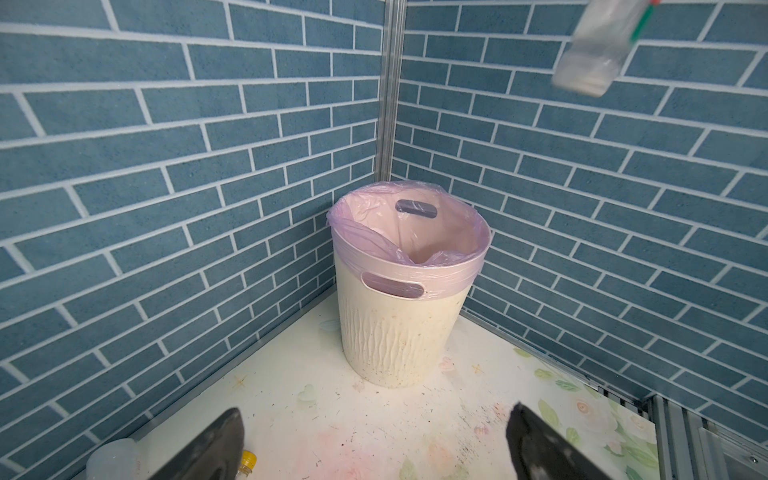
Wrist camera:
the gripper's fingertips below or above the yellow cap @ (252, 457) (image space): above
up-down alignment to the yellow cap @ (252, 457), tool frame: 35.5 centimetres down
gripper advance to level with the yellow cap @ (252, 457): 17.7 centimetres
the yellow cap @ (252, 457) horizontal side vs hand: left
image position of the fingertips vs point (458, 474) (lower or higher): higher
